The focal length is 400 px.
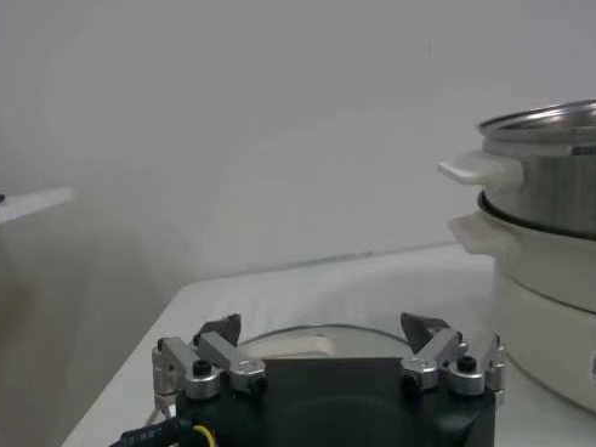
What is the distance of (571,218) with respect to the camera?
267 mm

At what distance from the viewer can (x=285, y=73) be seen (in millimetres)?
633

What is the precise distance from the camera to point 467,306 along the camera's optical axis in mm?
486

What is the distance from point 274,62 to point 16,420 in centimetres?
90.4

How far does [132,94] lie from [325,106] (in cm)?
31.6

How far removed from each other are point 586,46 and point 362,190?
399 millimetres

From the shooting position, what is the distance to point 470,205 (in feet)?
2.212

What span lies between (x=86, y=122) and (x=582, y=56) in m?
0.796

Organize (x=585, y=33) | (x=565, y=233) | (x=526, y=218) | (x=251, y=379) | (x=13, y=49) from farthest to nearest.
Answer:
1. (x=13, y=49)
2. (x=585, y=33)
3. (x=526, y=218)
4. (x=565, y=233)
5. (x=251, y=379)

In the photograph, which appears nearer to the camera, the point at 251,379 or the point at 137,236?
the point at 251,379

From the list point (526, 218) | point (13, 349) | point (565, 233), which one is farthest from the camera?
point (13, 349)

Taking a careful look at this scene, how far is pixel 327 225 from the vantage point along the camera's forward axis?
697 mm

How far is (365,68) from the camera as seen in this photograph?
625 mm

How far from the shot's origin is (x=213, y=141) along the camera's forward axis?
66.8 centimetres

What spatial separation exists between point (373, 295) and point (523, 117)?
0.288 m

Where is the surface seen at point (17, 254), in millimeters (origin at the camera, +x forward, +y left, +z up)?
(739, 522, -58)

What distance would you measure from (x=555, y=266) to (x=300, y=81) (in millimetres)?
470

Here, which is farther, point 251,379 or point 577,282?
point 577,282

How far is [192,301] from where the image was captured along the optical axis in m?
0.644

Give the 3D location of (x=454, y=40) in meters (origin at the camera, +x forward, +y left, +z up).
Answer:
(0.607, -0.240, 0.279)

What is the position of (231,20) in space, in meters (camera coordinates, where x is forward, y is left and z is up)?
(0.615, 0.103, 0.313)

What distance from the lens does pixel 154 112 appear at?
2.162 feet

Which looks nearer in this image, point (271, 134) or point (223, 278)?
point (271, 134)
